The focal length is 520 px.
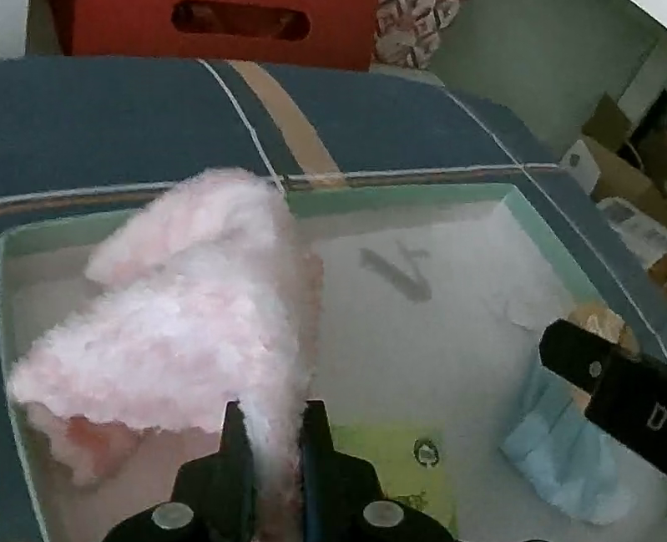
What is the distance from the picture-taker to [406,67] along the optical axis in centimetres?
72.2

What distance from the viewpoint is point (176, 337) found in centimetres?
11.8

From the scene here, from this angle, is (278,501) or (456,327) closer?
(278,501)

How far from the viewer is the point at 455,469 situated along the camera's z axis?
202mm

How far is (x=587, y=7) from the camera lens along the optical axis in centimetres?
112.3

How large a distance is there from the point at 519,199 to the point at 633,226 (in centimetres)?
47.3

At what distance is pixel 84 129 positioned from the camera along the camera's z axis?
0.25 m

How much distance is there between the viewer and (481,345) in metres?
0.26

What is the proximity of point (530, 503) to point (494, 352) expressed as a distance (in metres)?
0.08

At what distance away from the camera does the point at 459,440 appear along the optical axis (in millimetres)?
213

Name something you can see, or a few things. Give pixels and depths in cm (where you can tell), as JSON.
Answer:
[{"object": "green card", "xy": [406, 463], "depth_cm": 16.5}, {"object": "blue plaid bedcover", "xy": [105, 129], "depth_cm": 25.8}, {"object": "pink fluffy cloth", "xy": [189, 330]}, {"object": "shallow white box", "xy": [522, 213], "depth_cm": 32.2}]

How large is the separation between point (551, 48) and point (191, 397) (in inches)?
54.08

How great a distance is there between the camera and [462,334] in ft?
0.84

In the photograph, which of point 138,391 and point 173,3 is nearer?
point 138,391

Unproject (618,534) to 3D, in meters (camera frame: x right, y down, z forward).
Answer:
(0.154, 0.134, 0.213)

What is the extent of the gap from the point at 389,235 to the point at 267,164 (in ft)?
0.26

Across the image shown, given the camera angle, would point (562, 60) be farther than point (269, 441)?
Yes

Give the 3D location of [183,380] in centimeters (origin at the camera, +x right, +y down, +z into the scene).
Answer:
(-3.7, 2.7, 12.1)
